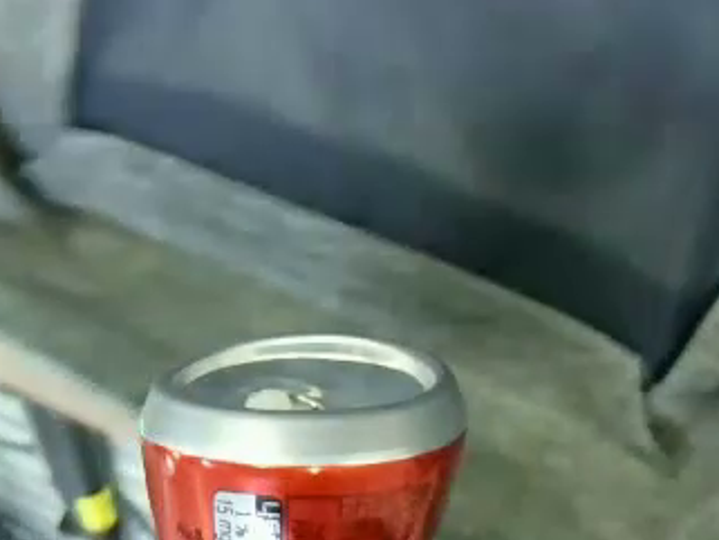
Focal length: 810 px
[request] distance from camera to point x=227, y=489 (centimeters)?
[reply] 10.0
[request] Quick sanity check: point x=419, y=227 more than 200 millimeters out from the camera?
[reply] Yes.
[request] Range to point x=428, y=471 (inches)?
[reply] 4.2
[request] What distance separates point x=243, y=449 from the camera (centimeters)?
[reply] 9.9
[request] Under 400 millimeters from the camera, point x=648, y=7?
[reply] Yes.
